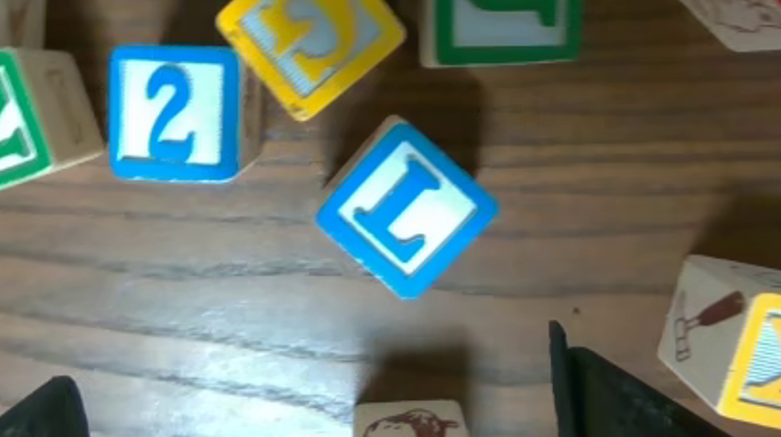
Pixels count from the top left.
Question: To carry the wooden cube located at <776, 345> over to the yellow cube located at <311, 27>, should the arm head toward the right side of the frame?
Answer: no

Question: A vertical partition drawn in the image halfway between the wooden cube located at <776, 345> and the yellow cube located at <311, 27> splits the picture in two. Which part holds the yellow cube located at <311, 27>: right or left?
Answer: left

